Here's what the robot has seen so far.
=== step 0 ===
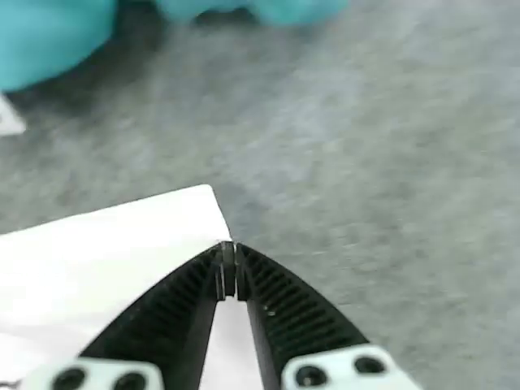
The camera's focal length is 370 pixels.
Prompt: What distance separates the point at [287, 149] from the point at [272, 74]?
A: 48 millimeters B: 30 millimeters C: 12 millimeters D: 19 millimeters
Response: B

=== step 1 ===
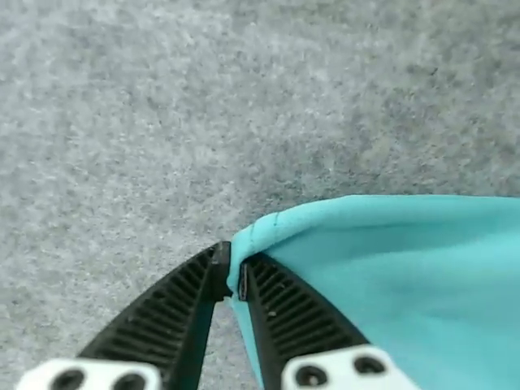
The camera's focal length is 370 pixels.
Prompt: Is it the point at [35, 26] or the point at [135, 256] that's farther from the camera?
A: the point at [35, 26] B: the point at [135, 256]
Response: B

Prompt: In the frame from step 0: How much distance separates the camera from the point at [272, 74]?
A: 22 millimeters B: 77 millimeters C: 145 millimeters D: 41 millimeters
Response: C

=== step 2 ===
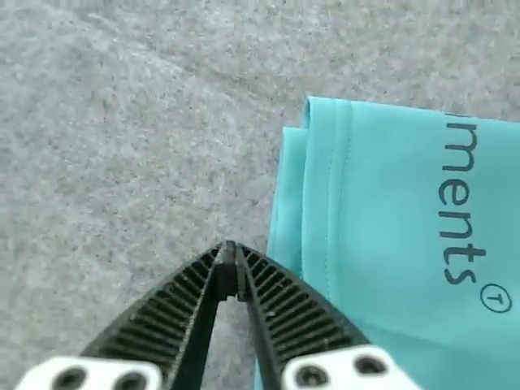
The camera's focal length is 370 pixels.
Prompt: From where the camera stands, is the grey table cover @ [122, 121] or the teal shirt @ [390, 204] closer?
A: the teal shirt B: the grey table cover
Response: A

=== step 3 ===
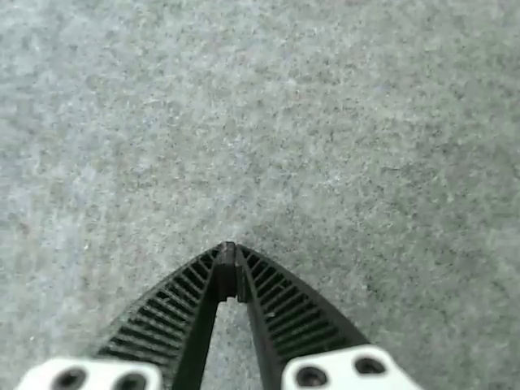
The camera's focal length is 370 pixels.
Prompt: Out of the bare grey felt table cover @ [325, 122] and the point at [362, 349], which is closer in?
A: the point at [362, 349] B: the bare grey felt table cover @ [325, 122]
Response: A

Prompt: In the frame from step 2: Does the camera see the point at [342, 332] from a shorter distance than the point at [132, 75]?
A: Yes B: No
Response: A

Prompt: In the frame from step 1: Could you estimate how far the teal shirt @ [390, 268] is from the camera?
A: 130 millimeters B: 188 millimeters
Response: A

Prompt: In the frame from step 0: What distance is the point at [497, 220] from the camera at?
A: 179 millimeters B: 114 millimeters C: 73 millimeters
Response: A

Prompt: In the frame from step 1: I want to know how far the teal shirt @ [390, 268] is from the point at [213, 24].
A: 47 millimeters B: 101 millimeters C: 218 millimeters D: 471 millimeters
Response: B

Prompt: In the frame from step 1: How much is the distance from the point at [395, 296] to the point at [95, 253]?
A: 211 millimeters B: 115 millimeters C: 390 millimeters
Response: B

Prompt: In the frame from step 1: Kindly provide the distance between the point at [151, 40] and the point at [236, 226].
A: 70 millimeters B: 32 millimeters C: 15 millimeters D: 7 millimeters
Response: A

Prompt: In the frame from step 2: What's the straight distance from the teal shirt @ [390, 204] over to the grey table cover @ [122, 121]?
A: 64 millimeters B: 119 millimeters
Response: B

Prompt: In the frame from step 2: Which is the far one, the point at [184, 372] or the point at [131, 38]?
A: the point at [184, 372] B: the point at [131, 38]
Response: B

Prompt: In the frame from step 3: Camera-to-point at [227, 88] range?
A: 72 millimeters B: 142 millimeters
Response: B

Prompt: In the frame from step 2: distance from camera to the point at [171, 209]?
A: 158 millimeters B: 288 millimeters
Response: A

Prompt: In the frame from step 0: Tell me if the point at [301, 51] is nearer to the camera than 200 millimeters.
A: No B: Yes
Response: B

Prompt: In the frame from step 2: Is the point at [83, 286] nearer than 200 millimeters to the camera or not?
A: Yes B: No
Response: A

